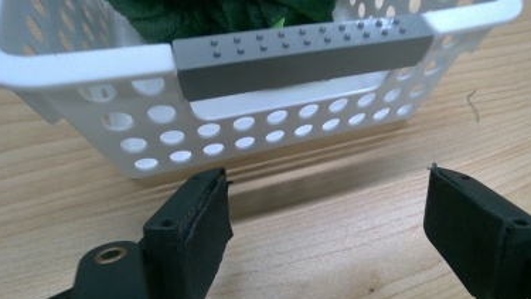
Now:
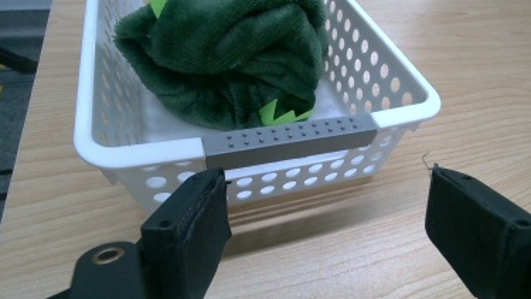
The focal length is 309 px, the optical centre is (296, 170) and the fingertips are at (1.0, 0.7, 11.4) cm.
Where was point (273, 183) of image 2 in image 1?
[283, 127]
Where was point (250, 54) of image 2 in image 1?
out of view
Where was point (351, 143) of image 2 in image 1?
[394, 60]
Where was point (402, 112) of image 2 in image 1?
[468, 14]
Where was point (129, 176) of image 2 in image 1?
[75, 111]
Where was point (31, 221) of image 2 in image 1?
out of view
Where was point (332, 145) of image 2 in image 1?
[366, 61]
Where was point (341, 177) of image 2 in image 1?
[370, 121]
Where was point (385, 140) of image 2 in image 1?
[432, 66]
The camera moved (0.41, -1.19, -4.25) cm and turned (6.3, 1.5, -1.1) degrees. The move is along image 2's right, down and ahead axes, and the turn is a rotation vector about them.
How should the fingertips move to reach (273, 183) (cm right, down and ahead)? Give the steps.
In image 1: (283, 127)
Lens distortion: small
Corrected for the turn = (283, 127) rotated by (-6.3, -1.5, 1.1) degrees = (276, 161)
Shift in y = 161 - 183 = -22 px
Pixels from centre = 161 - 170 = -9 px
Depth = (focal length * move down - pixels from centre * move ahead) / shift = (309 * (-1.19) - (-9) * (-4.25)) / (-22) = (-367.71 - 38.25) / (-22) = -405.96 / (-22) = 18.5 cm
Right of the camera = (x - centre x) * depth / focal length = (273 - 296) * 18.5 / 309 = -1.4 cm
Down from the camera = (y - centre y) * depth / focal length = (183 - 170) * 18.5 / 309 = 0.8 cm
From the fingertips = (right, down, depth) - fingertips = (-1.4, 0.8, 18.5) - (1.0, 0.7, 11.4) = (-2.4, 0.1, 7.1) cm
Would the fingertips close on that exact spot? no
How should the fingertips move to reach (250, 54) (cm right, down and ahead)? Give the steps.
In image 1: out of view, so can't triangulate
Estimated depth ≈ 17.6 cm
Right of the camera = (x - centre x) * depth / focal length = (250 - 296) * 17.6 / 309 = -2.6 cm
Down from the camera = (y - centre y) * depth / focal length = (54 - 170) * 17.6 / 309 = -6.6 cm
From the fingertips = (right, down, depth) - fingertips = (-2.6, -6.6, 17.6) - (1.0, 0.7, 11.4) = (-3.6, -7.3, 6.2) cm
Would the fingertips close on that exact spot? no
